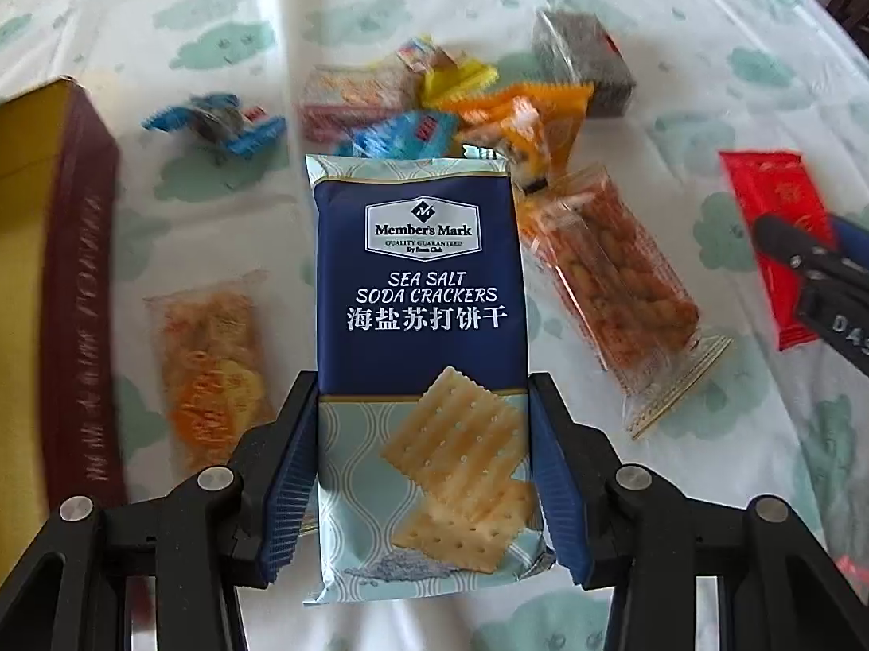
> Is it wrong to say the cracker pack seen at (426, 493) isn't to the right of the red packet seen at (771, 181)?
no
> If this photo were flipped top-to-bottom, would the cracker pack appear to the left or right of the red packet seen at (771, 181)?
left
